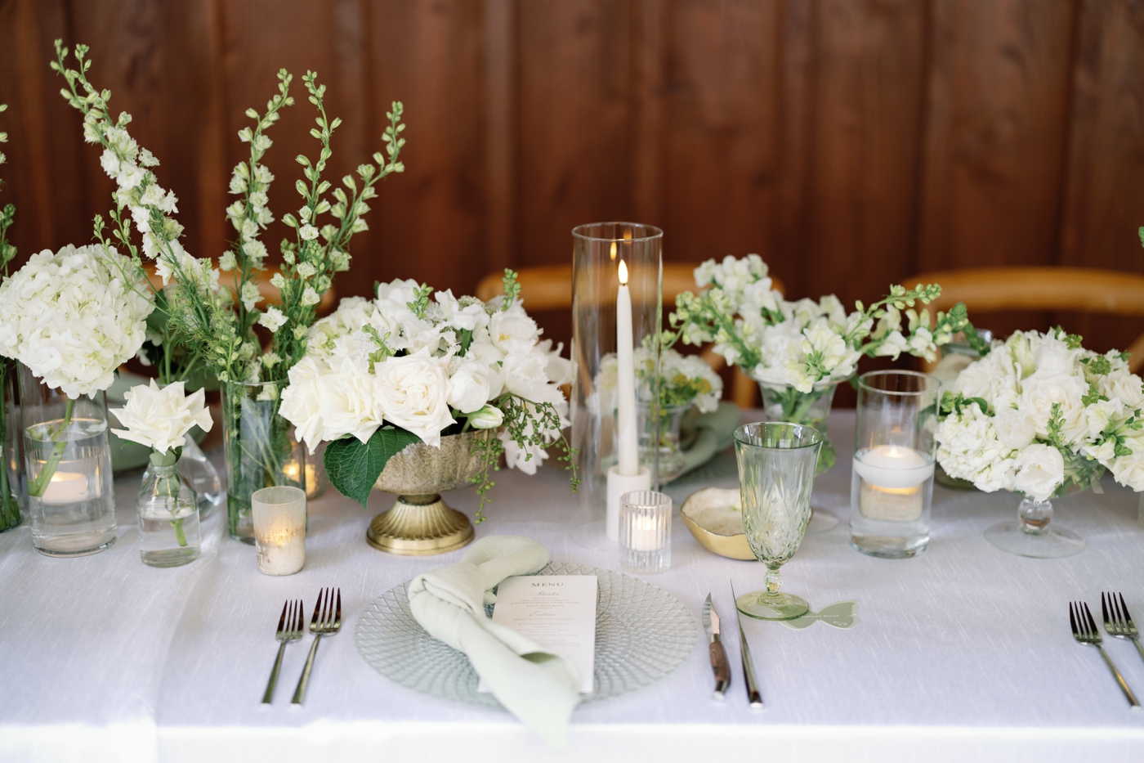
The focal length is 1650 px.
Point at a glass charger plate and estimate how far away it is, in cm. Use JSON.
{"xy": [621, 640], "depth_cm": 155.1}
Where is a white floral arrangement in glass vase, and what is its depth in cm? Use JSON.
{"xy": [804, 334], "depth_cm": 181.1}
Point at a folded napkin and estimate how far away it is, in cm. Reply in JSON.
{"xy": [495, 643], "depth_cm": 147.4}
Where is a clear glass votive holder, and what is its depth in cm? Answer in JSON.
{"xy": [894, 463], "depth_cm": 174.4}
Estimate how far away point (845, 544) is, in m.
1.79
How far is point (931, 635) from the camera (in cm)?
158.0
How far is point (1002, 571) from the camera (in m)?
1.72
